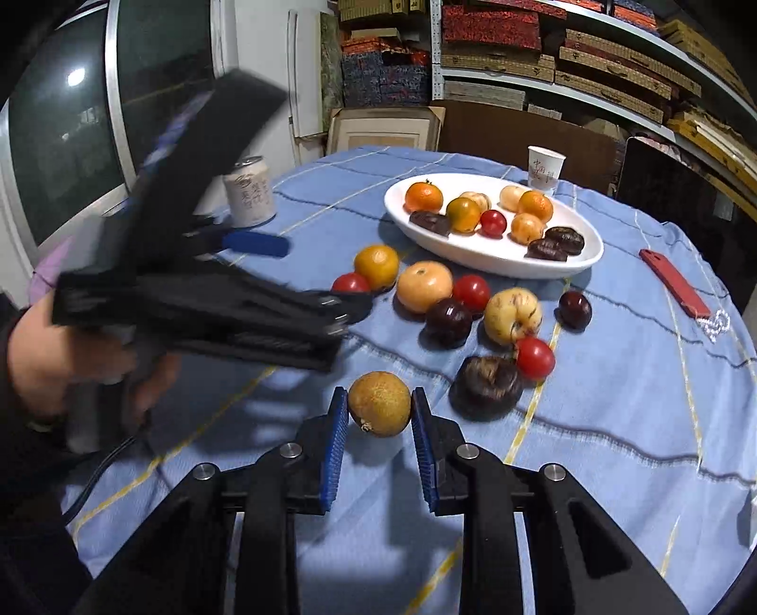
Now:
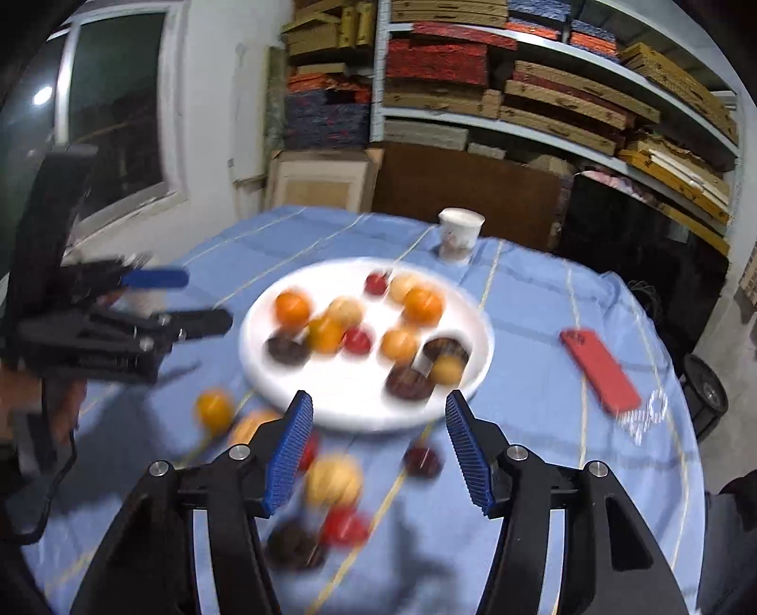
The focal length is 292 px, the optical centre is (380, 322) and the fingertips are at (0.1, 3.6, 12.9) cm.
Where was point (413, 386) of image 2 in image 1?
[551, 252]
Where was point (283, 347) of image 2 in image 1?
[425, 224]
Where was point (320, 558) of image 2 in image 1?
[519, 387]
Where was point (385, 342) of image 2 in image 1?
[515, 225]
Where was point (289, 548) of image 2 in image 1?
[484, 381]
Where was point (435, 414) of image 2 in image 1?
[576, 271]
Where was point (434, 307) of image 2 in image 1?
[548, 207]
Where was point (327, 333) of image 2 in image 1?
[470, 211]
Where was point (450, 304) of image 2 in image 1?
[558, 209]
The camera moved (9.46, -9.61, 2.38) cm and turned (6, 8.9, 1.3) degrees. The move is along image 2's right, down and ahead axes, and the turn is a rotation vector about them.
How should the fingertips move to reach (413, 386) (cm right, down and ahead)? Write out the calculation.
In image 1: (551, 252)
Lens distortion: too large to triangulate
Estimated depth ≈ 23.6 cm
Right of the camera = (x - centre x) · depth / focal length = (413 - 380) · 23.6 / 292 = 2.7 cm
Down from the camera = (y - centre y) · depth / focal length = (386 - 322) · 23.6 / 292 = 5.2 cm
Offset = (right, down, depth) - fingertips = (2.7, 5.2, 23.6) - (0.1, 3.6, 12.9) = (2.6, 1.6, 10.7) cm
Between the fingers? no
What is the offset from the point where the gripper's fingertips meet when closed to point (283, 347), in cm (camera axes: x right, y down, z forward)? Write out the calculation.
In image 1: (425, 224)
Lens distortion: too large to triangulate
Estimated depth ≈ 25.8 cm
Right of the camera ≈ -9.0 cm
Down from the camera ≈ 2.3 cm
Offset = (right, down, depth) - fingertips = (-9.0, 2.3, 25.8) - (0.1, 3.6, 12.9) = (-9.1, -1.3, 12.9) cm
Between the fingers? no
